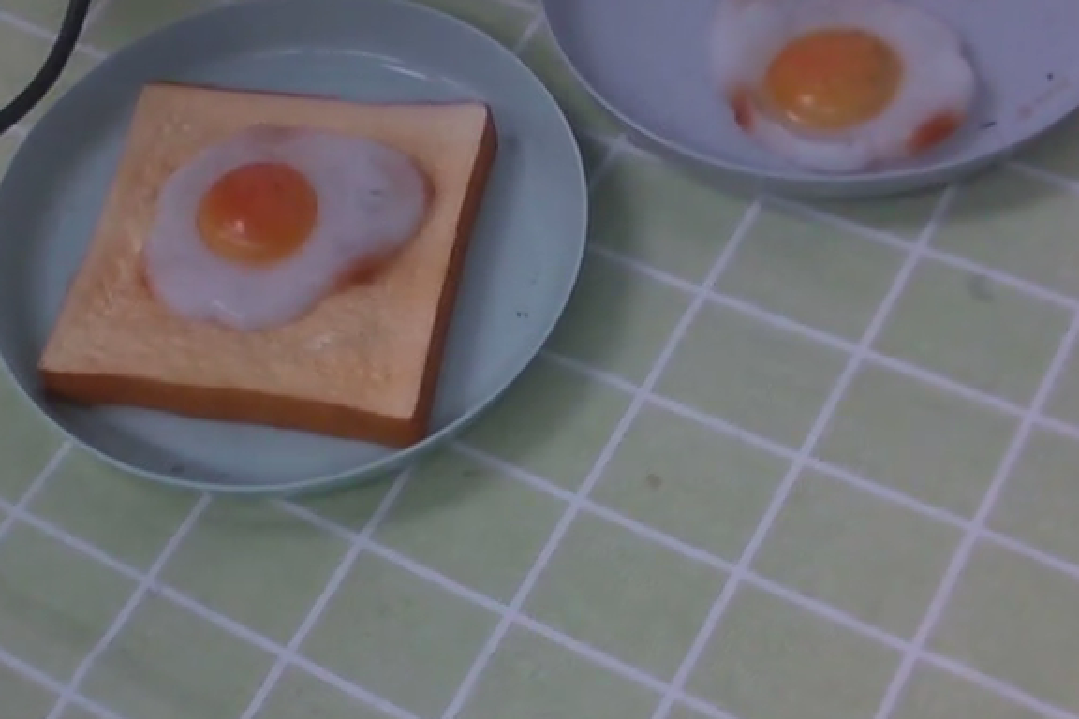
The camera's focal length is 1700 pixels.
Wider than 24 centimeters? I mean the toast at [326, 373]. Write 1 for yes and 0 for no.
0
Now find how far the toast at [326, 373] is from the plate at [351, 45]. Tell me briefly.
Close to 13.7 centimeters.
